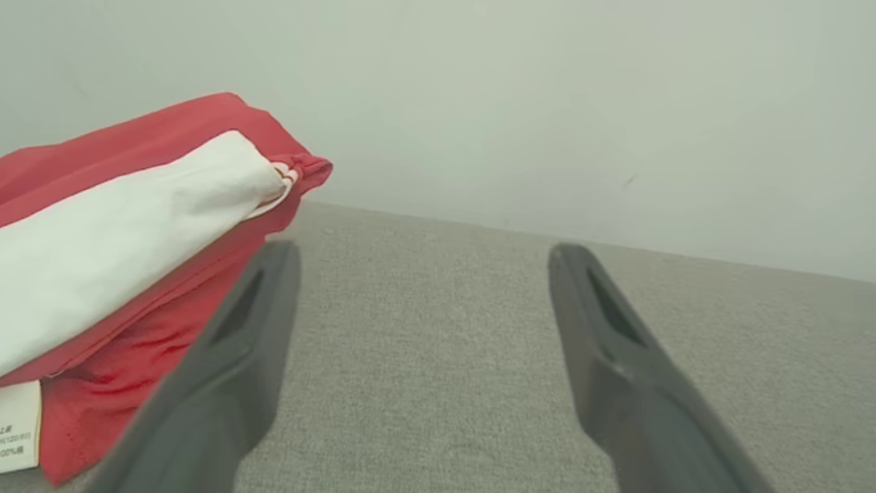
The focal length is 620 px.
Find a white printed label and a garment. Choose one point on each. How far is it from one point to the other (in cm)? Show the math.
White printed label: at (9, 405), depth: about 23.5 cm
Garment: at (61, 259), depth: about 24.2 cm
Offset across the image: about 5.8 cm
Depth offset = 24.2 - 23.5 = 0.7 cm
Straight-line distance = sqrt(offset across the image^2 + depth offset^2) = sqrt(5.8^2 + 0.7^2) = 5.8 cm
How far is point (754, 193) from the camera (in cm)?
67.7
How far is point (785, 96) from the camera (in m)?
0.632
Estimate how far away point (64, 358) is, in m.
0.240
